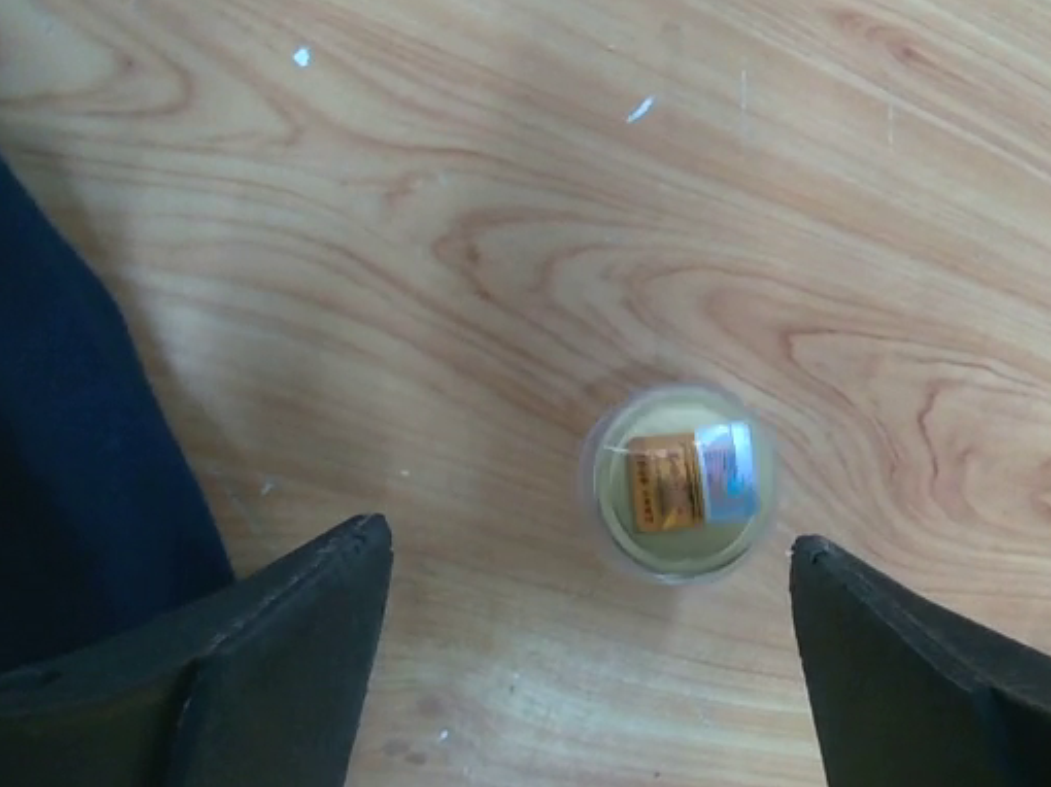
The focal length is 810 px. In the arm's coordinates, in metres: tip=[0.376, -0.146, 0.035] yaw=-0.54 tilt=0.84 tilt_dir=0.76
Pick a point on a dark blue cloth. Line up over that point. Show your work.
Dark blue cloth: at (69, 532)
Where the gripper would land: (560, 528)
Error right in the picture ≈ -0.084 m
Error up in the picture ≈ 0.007 m
Picture right, in the arm's axes = (cos(yaw), sin(yaw)) = (cos(-0.54), sin(-0.54)) = (0.858, -0.514)
Picture up, in the arm's axes = (-sin(yaw), cos(yaw)) = (0.514, 0.858)
Move = error right × picture right + error up × picture up = -0.084 × (0.858, -0.514) + 0.007 × (0.514, 0.858) = (-0.068, 0.049) m
Goal = tip + move = (0.376, -0.146) + (-0.068, 0.049) = (0.308, -0.097) m
Length of the move = √((-0.068)² + 0.049²) = 0.084 m
Lined up before moving (within 0.02 m)? 0.084 ≥ 0.02, so no
